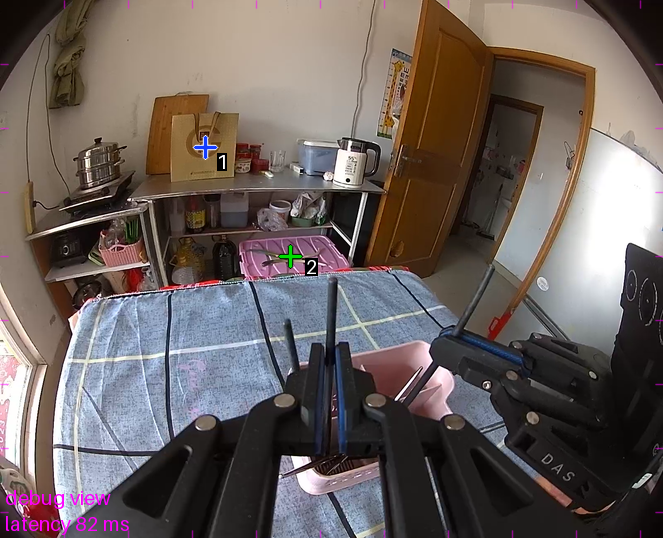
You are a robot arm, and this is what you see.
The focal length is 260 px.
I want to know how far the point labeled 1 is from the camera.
92.3 cm
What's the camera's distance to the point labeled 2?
130.5 cm
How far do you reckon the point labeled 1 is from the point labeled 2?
70.1 cm
